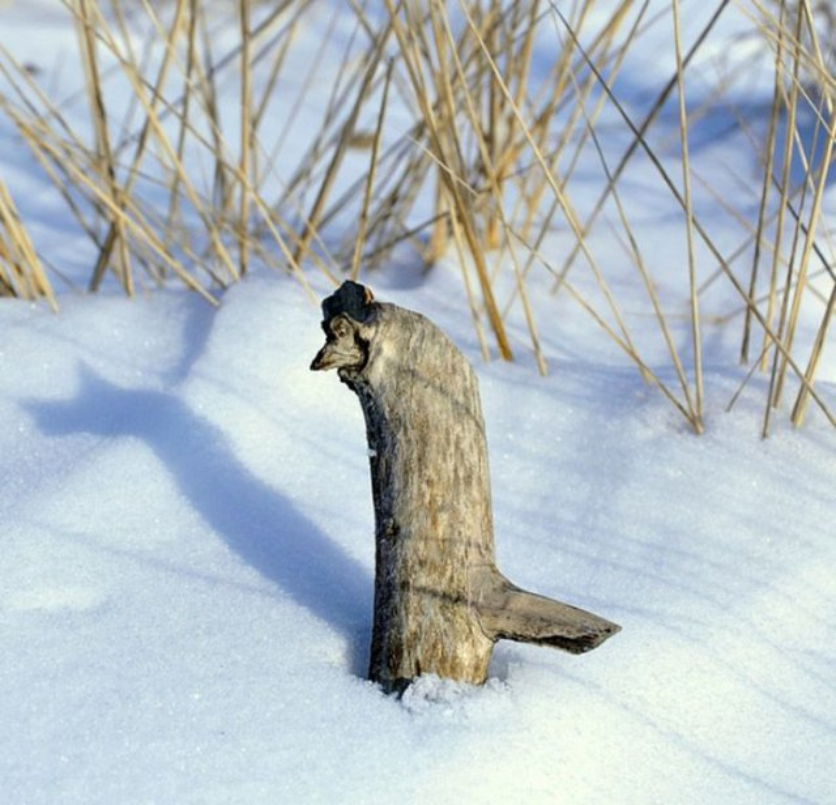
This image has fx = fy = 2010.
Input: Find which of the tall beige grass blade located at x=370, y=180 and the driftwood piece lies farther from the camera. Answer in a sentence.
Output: It would be the tall beige grass blade.
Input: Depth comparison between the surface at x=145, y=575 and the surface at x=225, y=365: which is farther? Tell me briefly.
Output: The surface at x=225, y=365.
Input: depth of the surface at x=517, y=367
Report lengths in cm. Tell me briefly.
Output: Somewhere near 229 cm.
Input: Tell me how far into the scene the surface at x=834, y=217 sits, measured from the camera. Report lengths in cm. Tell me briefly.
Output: About 274 cm from the camera.
